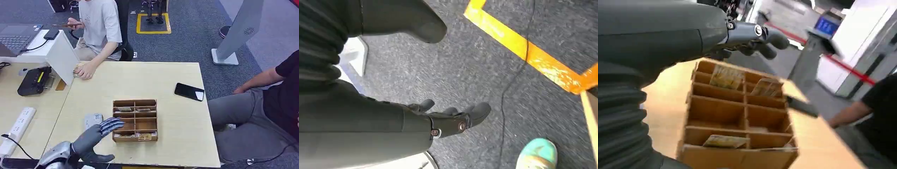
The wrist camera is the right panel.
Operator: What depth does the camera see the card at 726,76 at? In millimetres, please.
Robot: Around 291 millimetres.
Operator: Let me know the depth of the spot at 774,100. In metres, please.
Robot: Around 0.32 metres.
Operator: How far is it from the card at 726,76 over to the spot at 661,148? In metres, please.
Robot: Around 0.17 metres.
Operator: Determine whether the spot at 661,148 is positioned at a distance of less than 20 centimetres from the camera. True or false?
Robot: False.
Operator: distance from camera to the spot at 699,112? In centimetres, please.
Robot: Around 27 centimetres.
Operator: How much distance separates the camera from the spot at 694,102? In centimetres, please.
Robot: Around 25 centimetres.
